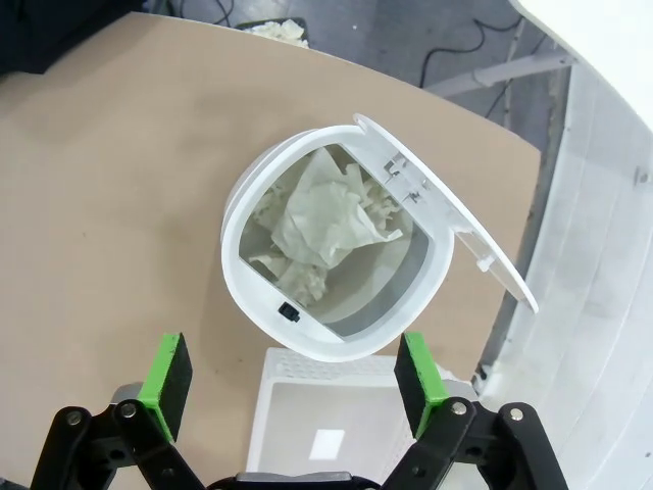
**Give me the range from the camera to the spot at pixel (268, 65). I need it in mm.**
293mm.

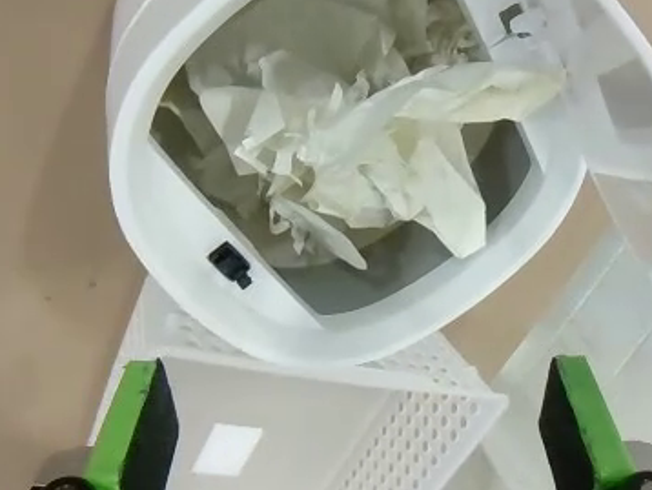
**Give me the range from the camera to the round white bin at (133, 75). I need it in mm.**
144mm.

